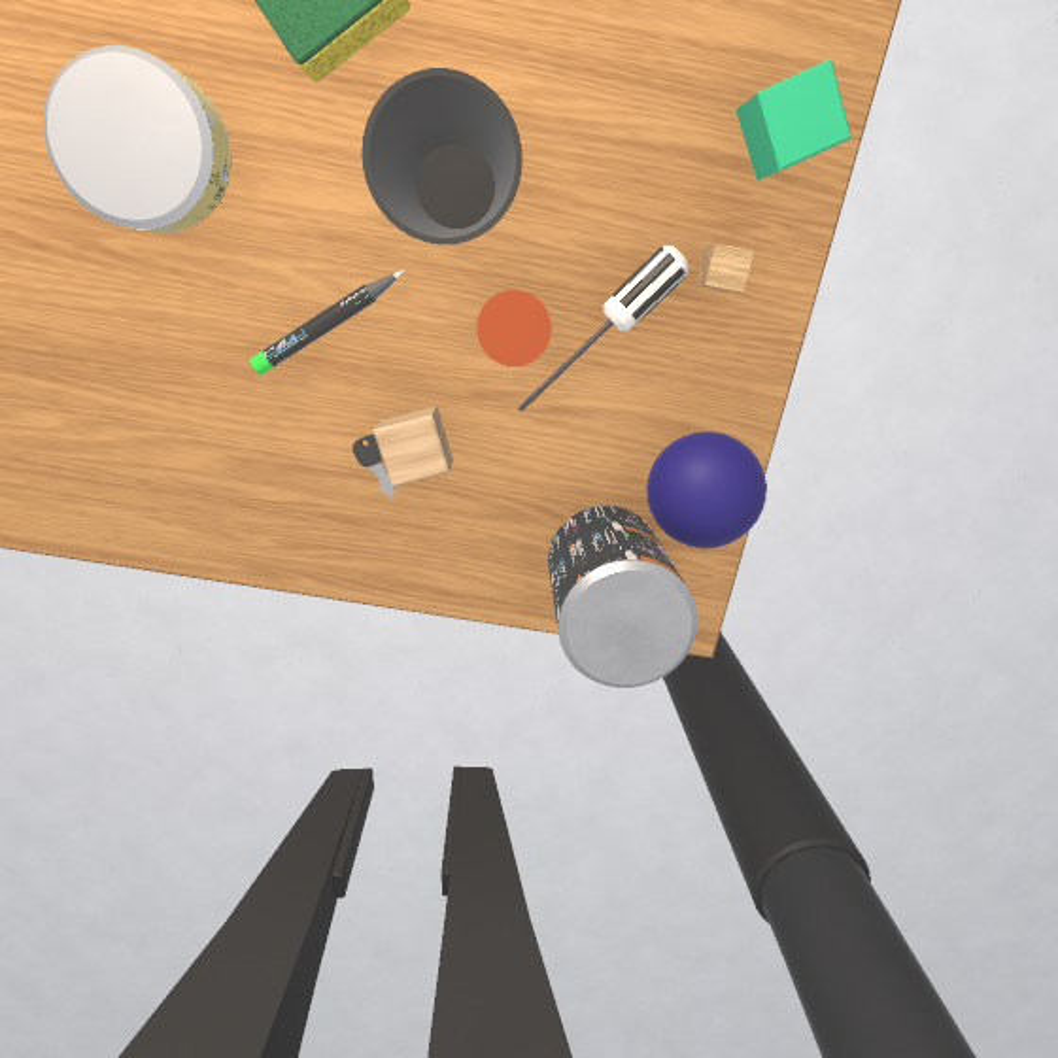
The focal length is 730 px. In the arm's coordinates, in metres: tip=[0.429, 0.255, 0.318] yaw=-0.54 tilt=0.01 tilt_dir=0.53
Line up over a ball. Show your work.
Ball: pixel (707, 490)
Spot straight below the gripper: (479, 434)
Gap right in the image ≈ 0.128 m
Gap up in the image ≈ -0.019 m
Image right, in the arm's axes = (cos(yaw), sin(yaw)) = (cos(-0.54), sin(-0.54)) = (0.858, -0.514)
Image up, in the arm's axes = (-sin(yaw), cos(yaw)) = (0.514, 0.858)
Move = gap right * image right + gap up * image up = 0.128 * (0.858, -0.514) + (-0.019) * (0.514, 0.858) = (0.100, -0.082) m
Goal = tip + move = (0.429, 0.255) + (0.100, -0.082) = (0.529, 0.173) m
Length of the move = sqrt(0.100^2 + (-0.082)^2) = 0.129 m
Lined up before the move (within 0.02 m)? 0.129 >= 0.02, so no
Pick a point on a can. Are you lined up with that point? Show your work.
Can: pixel (618, 599)
Spot straight below the gripper: (479, 434)
Gap right in the image ≈ 0.075 m
Gap up in the image ≈ -0.066 m
Image right, in the arm's axes = (cos(yaw), sin(yaw)) = (cos(-0.54), sin(-0.54)) = (0.858, -0.514)
Image up, in the arm's axes = (-sin(yaw), cos(yaw)) = (0.514, 0.858)
Move = gap right * image right + gap up * image up = 0.075 * (0.858, -0.514) + (-0.066) * (0.514, 0.858) = (0.030, -0.095) m
Goal = tip + move = (0.429, 0.255) + (0.030, -0.095) = (0.459, 0.160) m
Length of the move = sqrt(0.030^2 + (-0.095)^2) = 0.100 m
Lined up (within 0.02 m)? 0.100 >= 0.02, so no
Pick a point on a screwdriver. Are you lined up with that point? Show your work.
Screwdriver: pixel (633, 301)
Spot straight below the gripper: (479, 434)
Gap right in the image ≈ 0.091 m
Gap up in the image ≈ 0.080 m
Image right, in the arm's axes = (cos(yaw), sin(yaw)) = (cos(-0.54), sin(-0.54)) = (0.858, -0.514)
Image up, in the arm's axes = (-sin(yaw), cos(yaw)) = (0.514, 0.858)
Move = gap right * image right + gap up * image up = 0.091 * (0.858, -0.514) + 0.080 * (0.514, 0.858) = (0.119, 0.022) m
Goal = tip + move = (0.429, 0.255) + (0.119, 0.022) = (0.548, 0.277) m
Length of the move = sqrt(0.119^2 + 0.022^2) = 0.121 m
Lined up (within 0.02 m)? 0.121 >= 0.02, so no
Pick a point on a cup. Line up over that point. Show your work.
Cup: pixel (443, 155)
Spot straight below the gripper: (479, 434)
Gap right in the image ≈ -0.017 m
Gap up in the image ≈ 0.158 m
Image right, in the arm's axes = (cos(yaw), sin(yaw)) = (cos(-0.54), sin(-0.54)) = (0.858, -0.514)
Image up, in the arm's axes = (-sin(yaw), cos(yaw)) = (0.514, 0.858)
Move = gap right * image right + gap up * image up = -0.017 * (0.858, -0.514) + 0.158 * (0.514, 0.858) = (0.067, 0.144) m
Goal = tip + move = (0.429, 0.255) + (0.067, 0.144) = (0.496, 0.399) m
Length of the move = sqrt(0.067^2 + 0.144^2) = 0.159 m
Lined up before the move (within 0.02 m)? 0.159 >= 0.02, so no
